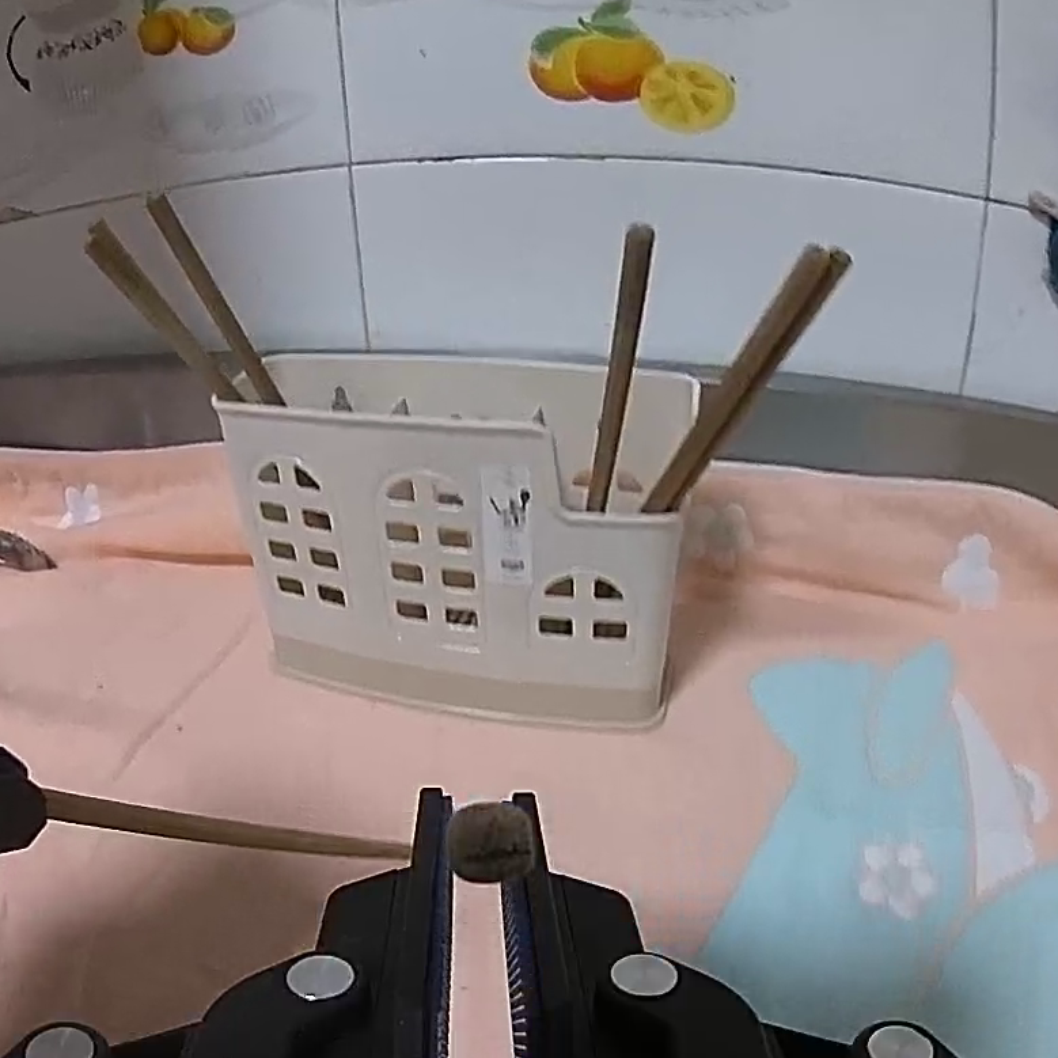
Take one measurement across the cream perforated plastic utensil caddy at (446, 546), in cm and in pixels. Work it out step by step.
True span ≈ 15.4 cm
Edge pixels: (435, 706), (461, 359)
Apparent span = √((461 - 435)² + (706 - 359)²) = 348 px
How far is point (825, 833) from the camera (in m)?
0.30
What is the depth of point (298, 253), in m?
0.43
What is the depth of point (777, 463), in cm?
40.2
